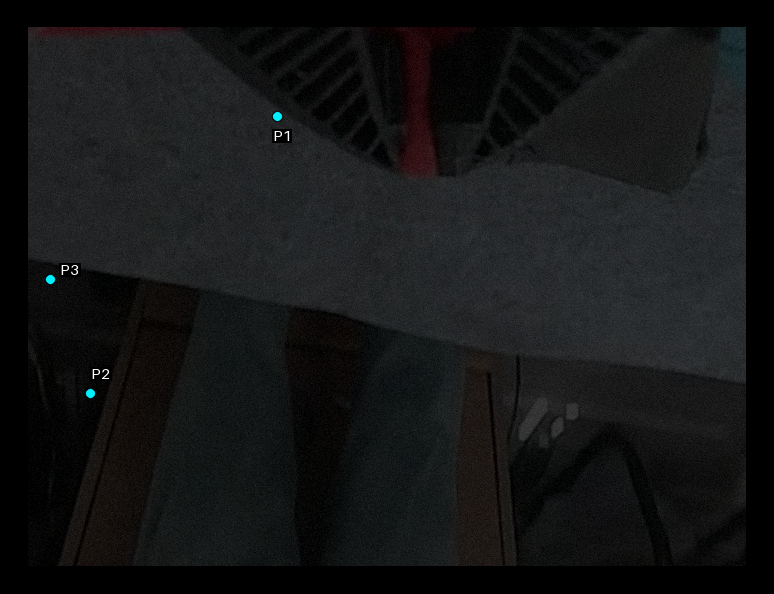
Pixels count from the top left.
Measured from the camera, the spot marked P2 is one hundred sixty-one centimetres away.
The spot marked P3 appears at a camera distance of one hundred forty centimetres.
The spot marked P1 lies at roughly thirty-three centimetres from the camera.
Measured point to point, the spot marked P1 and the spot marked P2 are one hundred thirty-nine centimetres apart.
